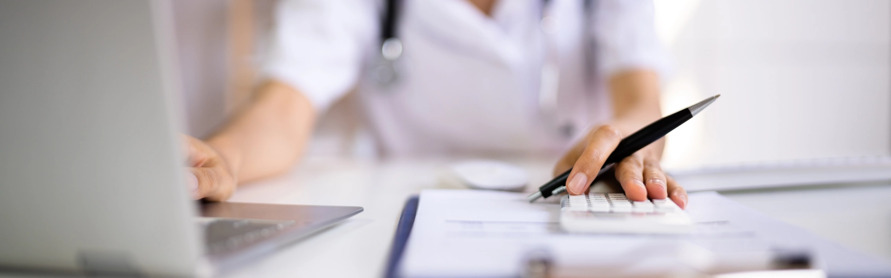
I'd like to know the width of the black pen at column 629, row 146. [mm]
11mm
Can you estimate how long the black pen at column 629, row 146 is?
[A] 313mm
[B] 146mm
[B]
